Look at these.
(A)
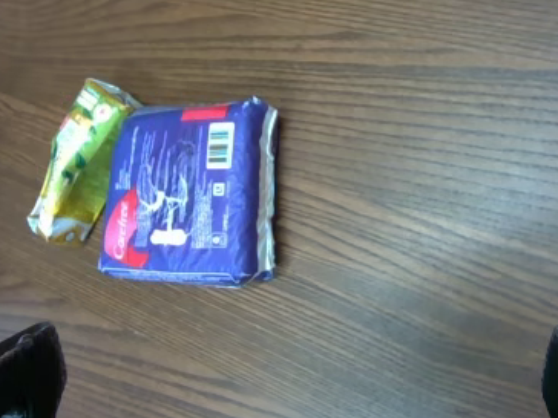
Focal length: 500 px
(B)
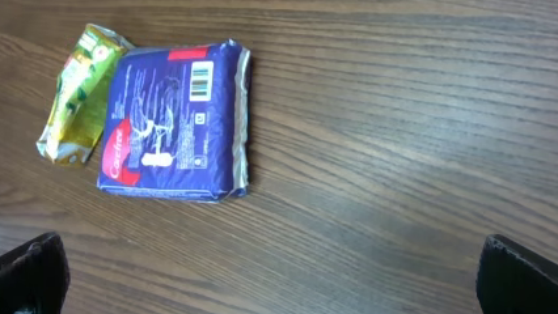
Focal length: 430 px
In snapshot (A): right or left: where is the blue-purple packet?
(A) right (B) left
B
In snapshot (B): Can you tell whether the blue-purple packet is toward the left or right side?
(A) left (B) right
A
